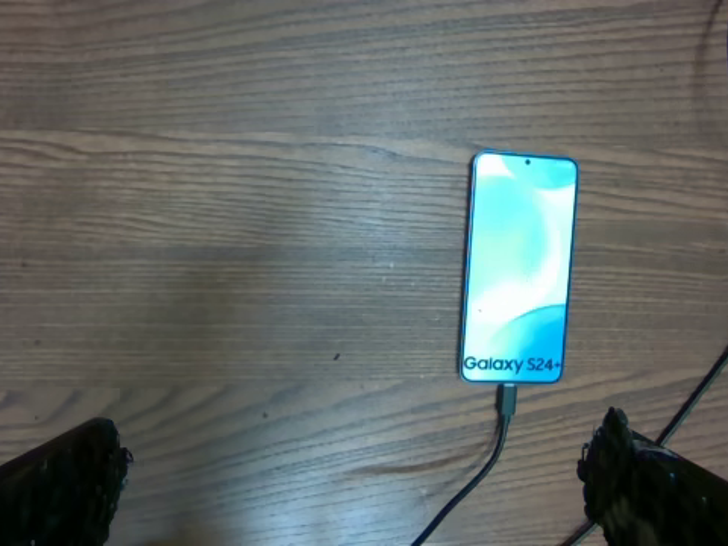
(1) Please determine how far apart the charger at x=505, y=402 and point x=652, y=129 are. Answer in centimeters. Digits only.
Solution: 22.3
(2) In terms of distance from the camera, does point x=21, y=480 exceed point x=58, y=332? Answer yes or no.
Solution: No.
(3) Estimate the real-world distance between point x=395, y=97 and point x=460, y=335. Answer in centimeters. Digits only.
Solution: 16.8
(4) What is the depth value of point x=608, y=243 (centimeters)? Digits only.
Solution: 35.5
